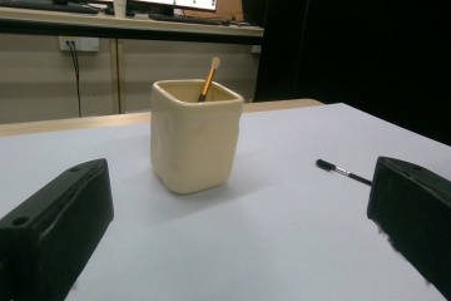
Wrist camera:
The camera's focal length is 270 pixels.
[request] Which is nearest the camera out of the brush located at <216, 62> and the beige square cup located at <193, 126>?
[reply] The beige square cup is nearer.
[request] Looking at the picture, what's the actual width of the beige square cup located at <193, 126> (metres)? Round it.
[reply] My estimate is 0.10 m.
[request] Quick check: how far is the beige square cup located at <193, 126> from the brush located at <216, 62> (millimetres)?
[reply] About 110 mm apart.
